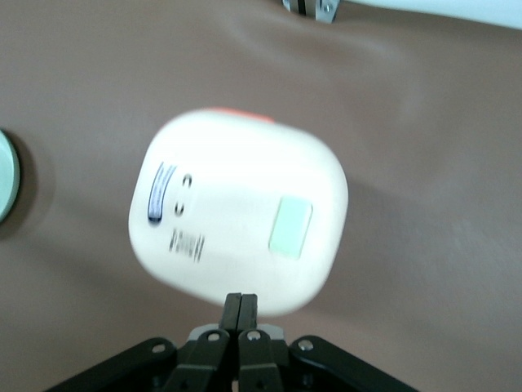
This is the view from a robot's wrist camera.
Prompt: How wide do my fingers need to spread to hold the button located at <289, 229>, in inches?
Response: 1.1 in

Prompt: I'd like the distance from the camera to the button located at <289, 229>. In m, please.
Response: 0.256 m

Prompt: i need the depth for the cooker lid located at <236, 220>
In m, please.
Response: 0.261 m

